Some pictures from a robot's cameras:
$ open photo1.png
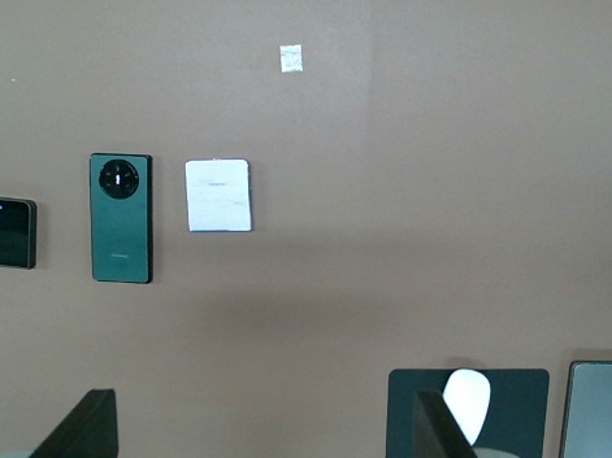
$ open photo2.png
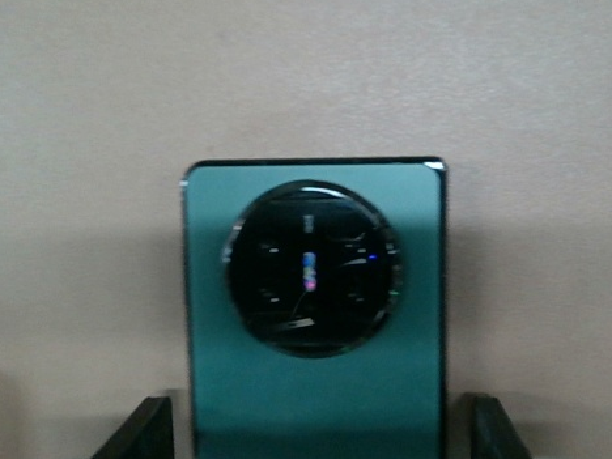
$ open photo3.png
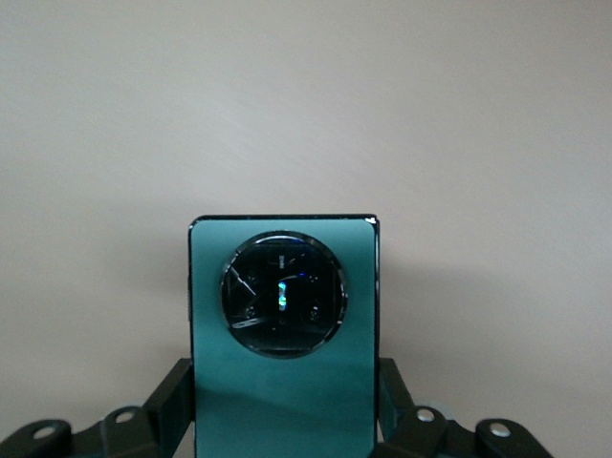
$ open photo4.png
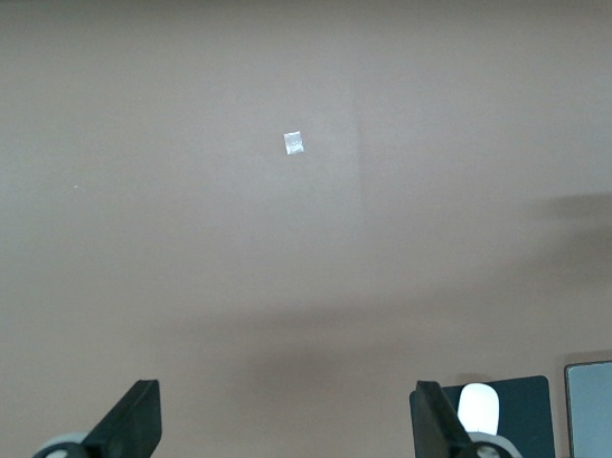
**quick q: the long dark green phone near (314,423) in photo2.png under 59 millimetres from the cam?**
No.

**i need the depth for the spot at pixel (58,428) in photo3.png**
102 millimetres.

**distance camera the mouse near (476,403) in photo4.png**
627 millimetres.

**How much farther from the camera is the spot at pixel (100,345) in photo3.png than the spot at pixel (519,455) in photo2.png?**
101 millimetres.

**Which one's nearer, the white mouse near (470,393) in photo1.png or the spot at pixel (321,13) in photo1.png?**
The spot at pixel (321,13) in photo1.png.

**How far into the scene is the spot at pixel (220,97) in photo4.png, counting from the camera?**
621 millimetres.

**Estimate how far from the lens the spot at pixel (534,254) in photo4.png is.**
622 millimetres.

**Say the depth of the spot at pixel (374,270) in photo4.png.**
630 millimetres.

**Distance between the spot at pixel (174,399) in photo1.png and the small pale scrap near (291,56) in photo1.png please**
452 millimetres.

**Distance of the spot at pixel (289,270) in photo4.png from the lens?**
633 millimetres.

